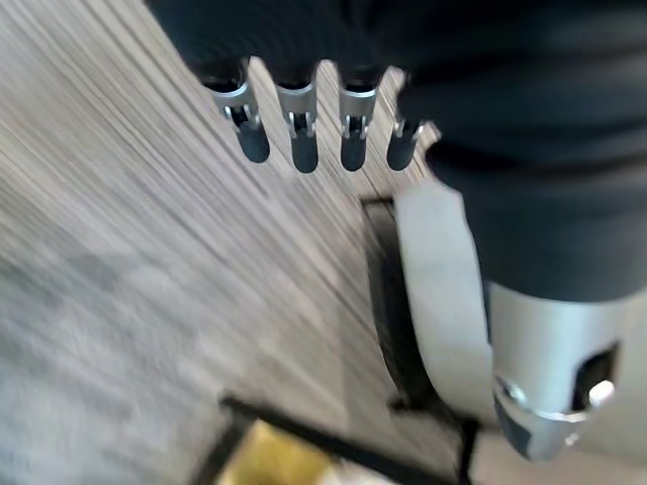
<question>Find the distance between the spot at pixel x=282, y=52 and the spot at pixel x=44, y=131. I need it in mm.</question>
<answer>493 mm or so.</answer>
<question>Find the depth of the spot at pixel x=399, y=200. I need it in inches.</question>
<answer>The spot at pixel x=399, y=200 sits about 27.9 in away.</answer>
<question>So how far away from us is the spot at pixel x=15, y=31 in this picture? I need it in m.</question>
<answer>0.379 m or so.</answer>
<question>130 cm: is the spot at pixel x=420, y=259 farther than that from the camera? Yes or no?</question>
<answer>no</answer>
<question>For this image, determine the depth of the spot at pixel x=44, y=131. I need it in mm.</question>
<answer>398 mm or so.</answer>
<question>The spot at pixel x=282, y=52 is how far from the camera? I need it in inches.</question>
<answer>Approximately 2.8 in.</answer>
